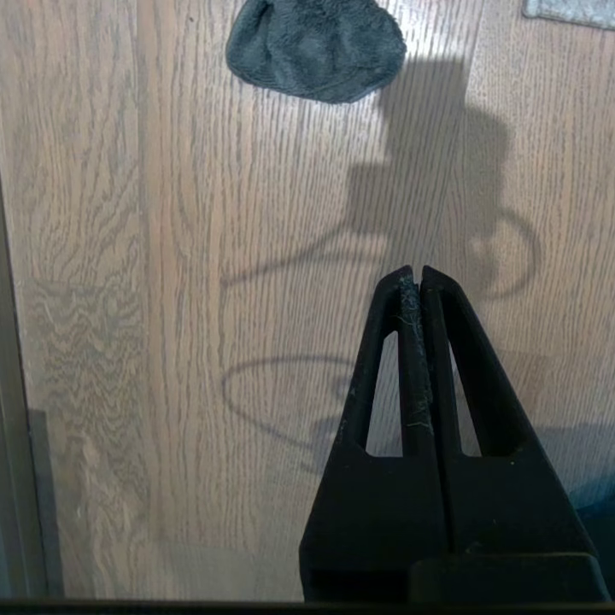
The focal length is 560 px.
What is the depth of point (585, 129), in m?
0.441
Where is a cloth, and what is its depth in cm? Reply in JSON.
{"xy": [317, 46], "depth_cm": 39.6}
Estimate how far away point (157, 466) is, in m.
0.591
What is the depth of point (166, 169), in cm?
46.3
